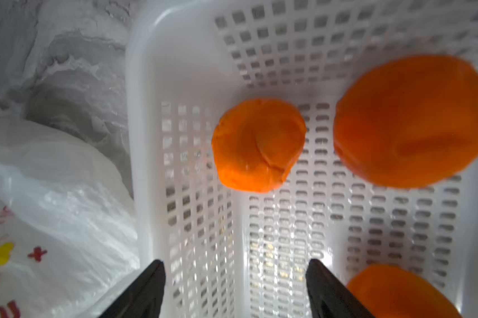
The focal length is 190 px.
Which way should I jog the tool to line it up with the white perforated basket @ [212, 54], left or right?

left

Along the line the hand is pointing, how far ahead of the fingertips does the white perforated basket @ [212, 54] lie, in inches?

3.2

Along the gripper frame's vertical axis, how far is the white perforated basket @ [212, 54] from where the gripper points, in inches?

3.7 up

